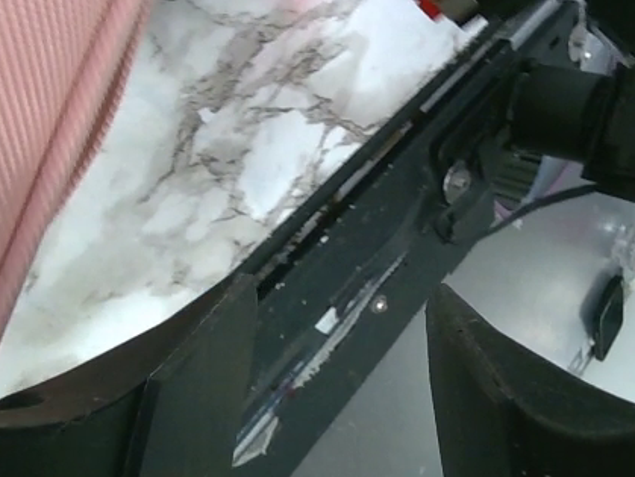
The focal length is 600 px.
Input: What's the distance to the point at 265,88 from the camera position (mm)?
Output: roughly 265 millimetres
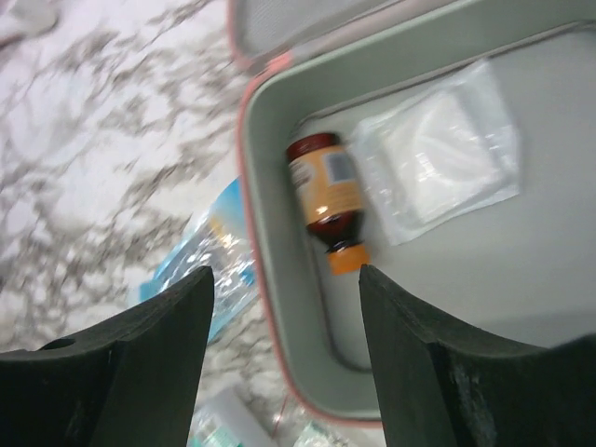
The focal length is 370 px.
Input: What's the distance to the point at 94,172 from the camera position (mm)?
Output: roughly 398 millimetres
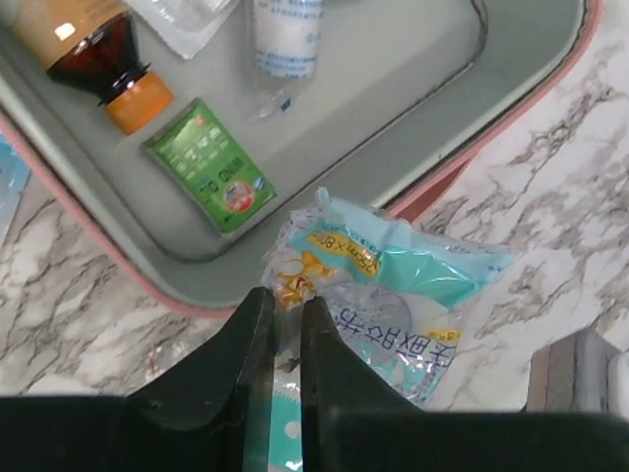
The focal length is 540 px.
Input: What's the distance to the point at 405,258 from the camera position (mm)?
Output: roughly 137 millimetres
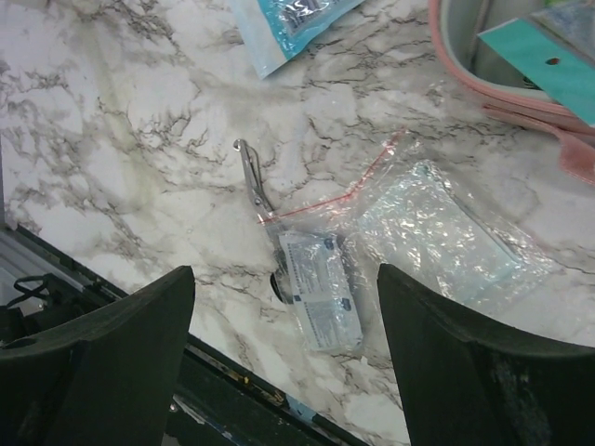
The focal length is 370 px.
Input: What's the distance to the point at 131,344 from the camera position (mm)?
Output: roughly 93 millimetres
